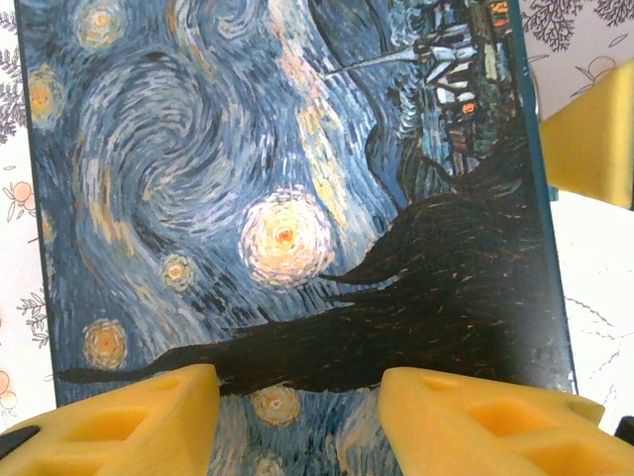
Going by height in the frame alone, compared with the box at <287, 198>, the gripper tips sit lower.
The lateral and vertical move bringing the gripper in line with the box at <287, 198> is 1.0 cm to the left and 4.0 cm up.
